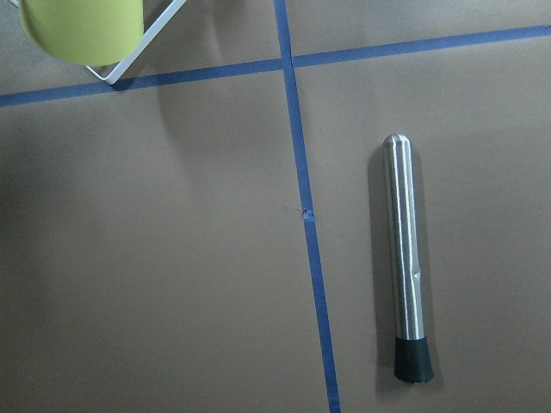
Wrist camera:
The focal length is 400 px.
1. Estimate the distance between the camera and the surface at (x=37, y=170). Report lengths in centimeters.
34.7 centimeters
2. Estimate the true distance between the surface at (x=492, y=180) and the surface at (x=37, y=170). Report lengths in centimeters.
40.0 centimeters
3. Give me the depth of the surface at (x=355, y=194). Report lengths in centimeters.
35.4 centimeters
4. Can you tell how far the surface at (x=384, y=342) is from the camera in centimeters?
35.6 centimeters
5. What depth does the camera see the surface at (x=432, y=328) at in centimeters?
35.7 centimeters
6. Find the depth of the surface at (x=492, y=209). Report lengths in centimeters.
35.7 centimeters
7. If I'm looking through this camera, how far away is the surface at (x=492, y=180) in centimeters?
35.7 centimeters
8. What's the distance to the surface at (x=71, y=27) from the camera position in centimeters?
23.2 centimeters
